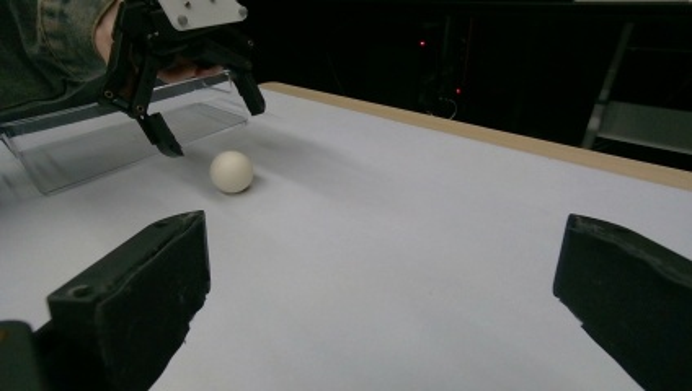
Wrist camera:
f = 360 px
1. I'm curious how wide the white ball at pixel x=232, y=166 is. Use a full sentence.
The white ball at pixel x=232, y=166 is approximately 0.037 m in width.
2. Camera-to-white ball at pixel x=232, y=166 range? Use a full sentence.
Measured from the camera, the white ball at pixel x=232, y=166 is 0.326 m away.
